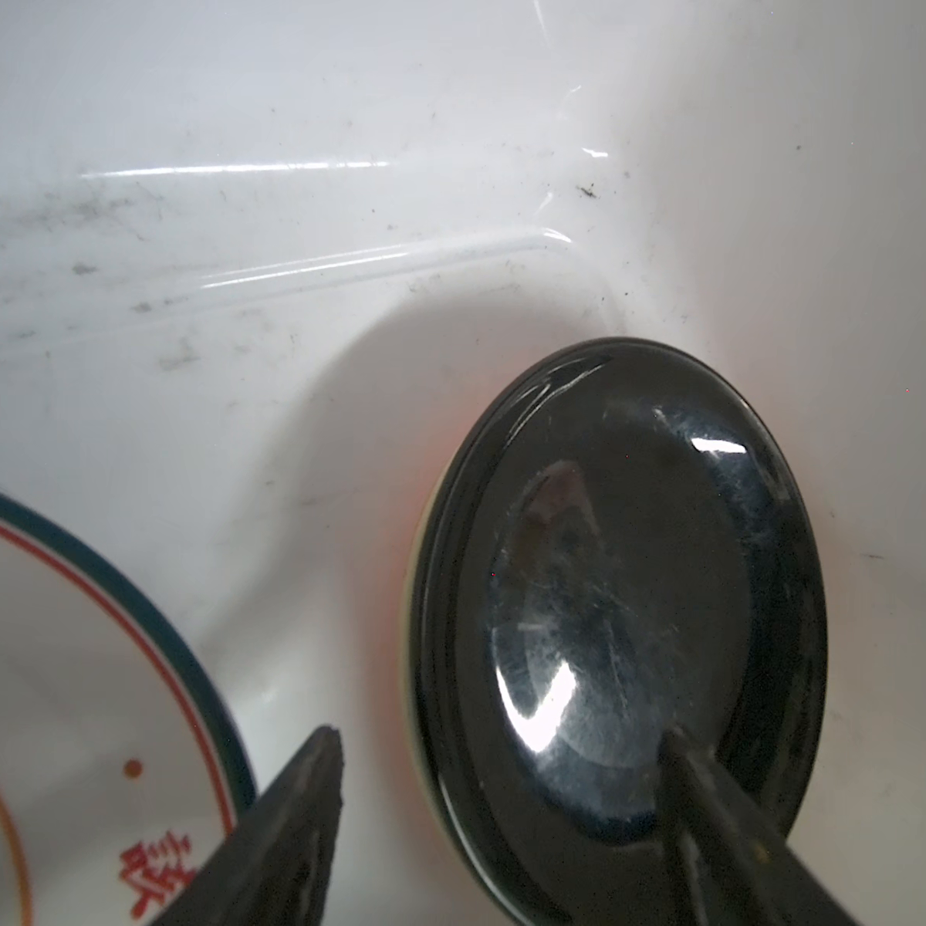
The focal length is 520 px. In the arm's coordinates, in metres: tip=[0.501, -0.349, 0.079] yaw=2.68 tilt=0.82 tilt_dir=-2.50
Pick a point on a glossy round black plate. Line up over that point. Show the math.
Glossy round black plate: at (622, 599)
Where the gripper would land: (448, 726)
Error right in the image ~ 0.054 m
Error up in the image ~ 0.024 m
Image right, in the arm's axes = (cos(yaw), sin(yaw)) = (cos(2.68), sin(2.68)) = (-0.895, 0.445)
Image up, in the arm's axes = (-sin(yaw), cos(yaw)) = (-0.445, -0.895)
Move = error right * image right + error up * image up = 0.054 * (-0.895, 0.445) + 0.024 * (-0.445, -0.895) = (-0.059, 0.003) m
New position = tip + move = (0.501, -0.349) + (-0.059, 0.003) = (0.442, -0.346) m
Distance to move = sqrt((-0.059)**2 + 0.003**2) = 0.059 m
Lined up before the move (within 0.02 m)? 0.059 >= 0.02, so no
